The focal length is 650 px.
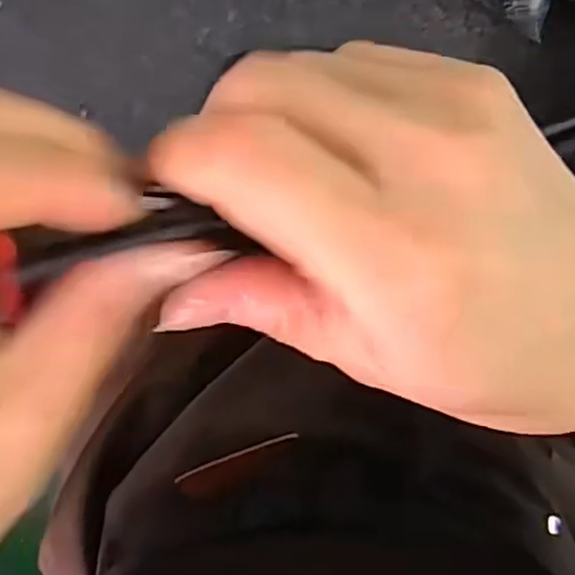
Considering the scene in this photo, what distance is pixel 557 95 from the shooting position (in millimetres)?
276

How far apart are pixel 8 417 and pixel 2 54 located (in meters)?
0.200

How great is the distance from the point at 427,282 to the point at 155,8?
22.0cm

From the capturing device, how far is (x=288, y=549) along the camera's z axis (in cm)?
29.1

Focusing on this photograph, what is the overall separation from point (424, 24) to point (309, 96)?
187 mm

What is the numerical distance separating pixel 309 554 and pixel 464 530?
0.245 ft

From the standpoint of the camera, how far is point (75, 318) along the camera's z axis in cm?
12.8

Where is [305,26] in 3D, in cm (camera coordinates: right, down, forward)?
(0.8, -11.8, 27.6)

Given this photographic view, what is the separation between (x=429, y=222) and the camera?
107mm

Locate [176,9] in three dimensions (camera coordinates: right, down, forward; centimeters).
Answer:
(-5.0, -12.3, 27.1)

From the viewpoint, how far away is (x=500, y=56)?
27.9cm

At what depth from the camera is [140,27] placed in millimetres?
271

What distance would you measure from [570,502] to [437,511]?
122mm

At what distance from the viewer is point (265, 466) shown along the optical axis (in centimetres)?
33.4

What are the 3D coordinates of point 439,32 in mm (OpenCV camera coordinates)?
(68, -115, 276)

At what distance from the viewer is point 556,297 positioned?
0.123m

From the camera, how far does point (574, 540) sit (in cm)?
37.9
